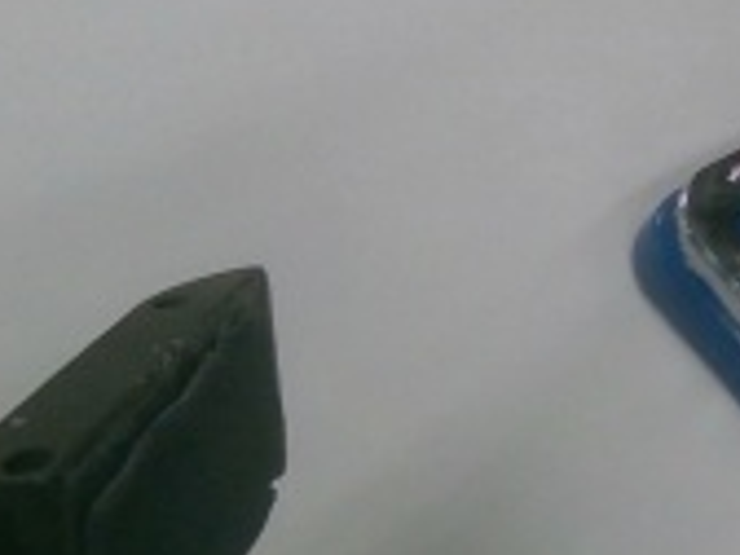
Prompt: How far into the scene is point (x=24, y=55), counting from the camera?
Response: Roughly 207 millimeters from the viewpoint.

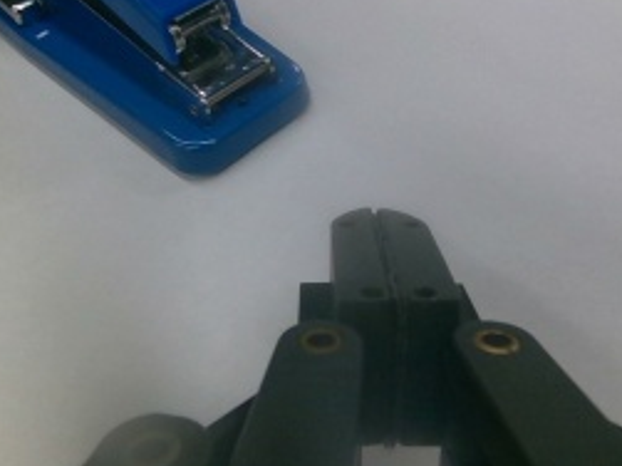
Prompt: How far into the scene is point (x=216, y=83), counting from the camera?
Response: Roughly 148 millimeters from the viewpoint.

